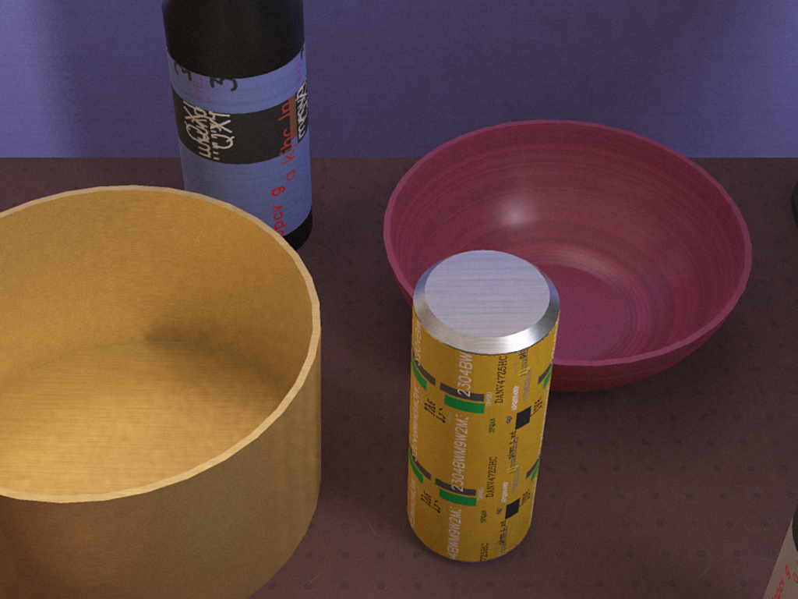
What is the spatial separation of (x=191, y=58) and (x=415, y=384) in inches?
7.82

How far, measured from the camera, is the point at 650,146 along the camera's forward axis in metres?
0.670

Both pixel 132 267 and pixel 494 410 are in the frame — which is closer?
pixel 494 410

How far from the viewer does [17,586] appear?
1.674 ft

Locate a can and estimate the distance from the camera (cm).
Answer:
(478, 402), 48.5 cm

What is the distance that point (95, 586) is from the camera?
19.75 inches

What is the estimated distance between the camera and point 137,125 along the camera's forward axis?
99.4 centimetres

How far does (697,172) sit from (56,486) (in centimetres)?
33.4

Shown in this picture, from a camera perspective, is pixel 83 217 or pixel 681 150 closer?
pixel 83 217

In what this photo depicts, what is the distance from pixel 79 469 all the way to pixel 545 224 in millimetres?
264

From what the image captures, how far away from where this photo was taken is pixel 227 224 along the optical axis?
0.580m

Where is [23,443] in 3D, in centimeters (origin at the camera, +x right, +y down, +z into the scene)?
(-16.7, 6.4, 59.7)

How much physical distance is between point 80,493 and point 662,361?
0.256m

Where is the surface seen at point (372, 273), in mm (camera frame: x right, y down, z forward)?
(-13, -13, 684)

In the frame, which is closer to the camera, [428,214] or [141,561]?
[141,561]

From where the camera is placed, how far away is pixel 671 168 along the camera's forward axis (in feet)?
2.188

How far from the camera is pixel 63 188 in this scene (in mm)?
728

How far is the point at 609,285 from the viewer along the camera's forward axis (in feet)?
2.209
